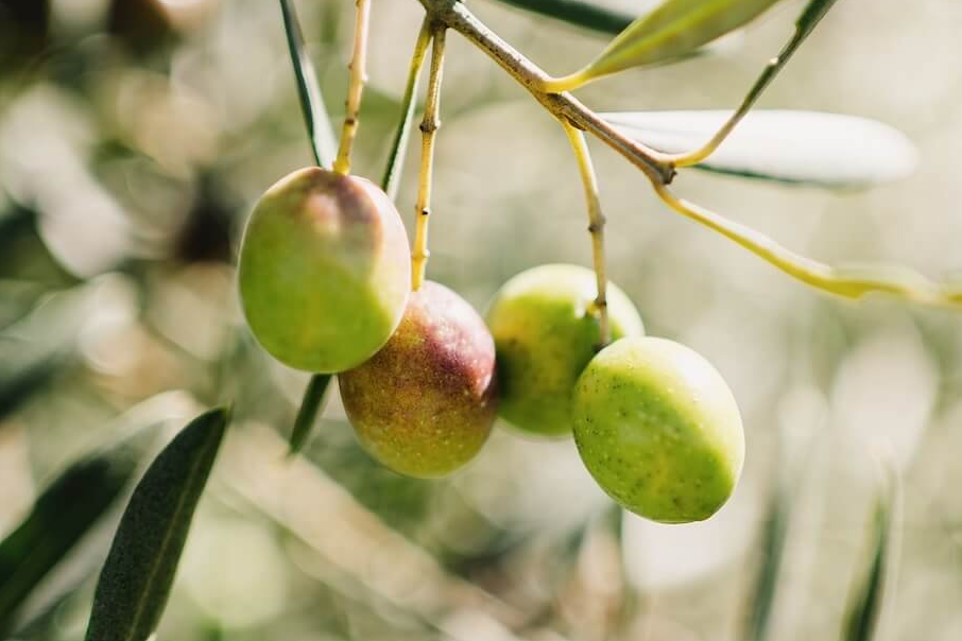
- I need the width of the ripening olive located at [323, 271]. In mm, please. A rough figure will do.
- 16 millimetres.
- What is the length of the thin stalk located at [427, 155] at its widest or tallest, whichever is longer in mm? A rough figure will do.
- 26 millimetres.
